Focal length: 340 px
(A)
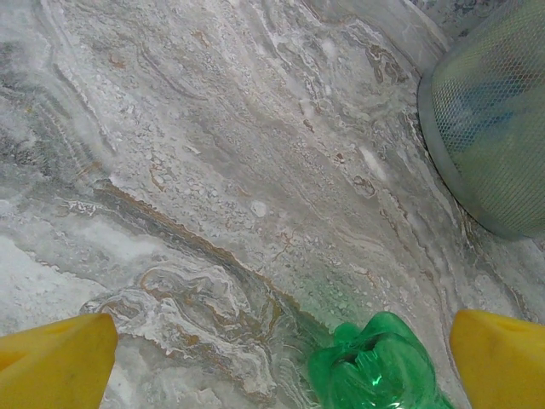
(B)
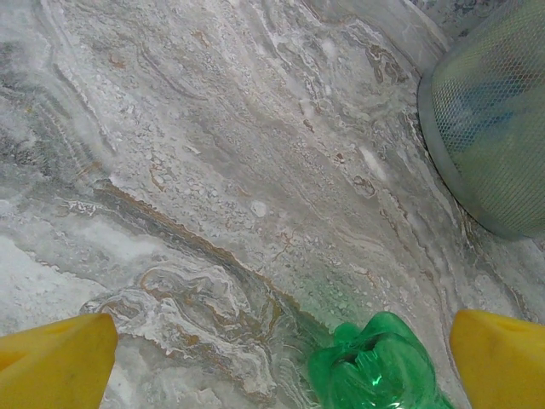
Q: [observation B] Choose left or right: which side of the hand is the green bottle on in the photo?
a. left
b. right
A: b
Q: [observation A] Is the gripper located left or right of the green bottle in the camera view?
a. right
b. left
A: b
